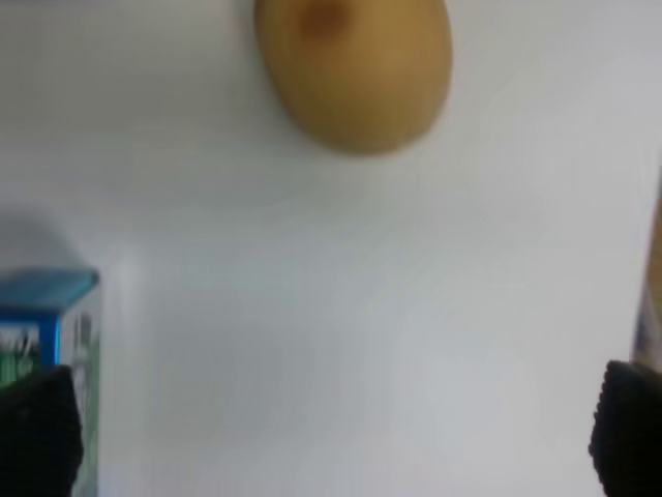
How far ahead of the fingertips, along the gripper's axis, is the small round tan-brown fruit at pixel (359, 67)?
8.8 cm.
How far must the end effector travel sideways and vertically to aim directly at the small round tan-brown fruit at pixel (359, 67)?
0.5 cm right, then 5.4 cm up.
